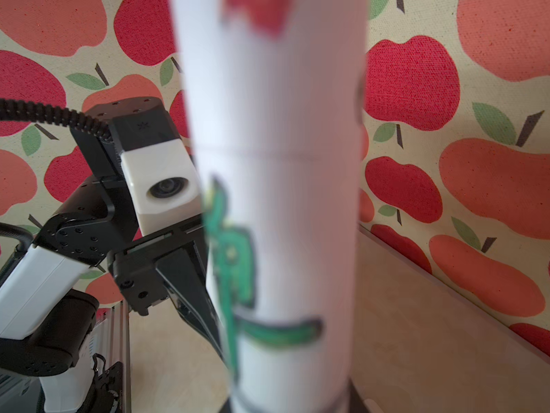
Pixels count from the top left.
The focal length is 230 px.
Tell me how far into the scene the surface at (68,156) sits, measured from the camera. Use a full sentence.
From the lens, the surface at (68,156) is about 61.8 cm away.
Depth estimate for the surface at (369,63), please. Use a full sentence.
The camera is separated from the surface at (369,63) by 39.5 cm.
The surface at (68,156) to the surface at (369,63), how far? Use a full sentence.
The actual distance between the surface at (68,156) and the surface at (369,63) is close to 73.5 cm.
The surface at (107,22) is how far from the camera? Use a full sentence.
From the lens, the surface at (107,22) is about 54.5 cm away.
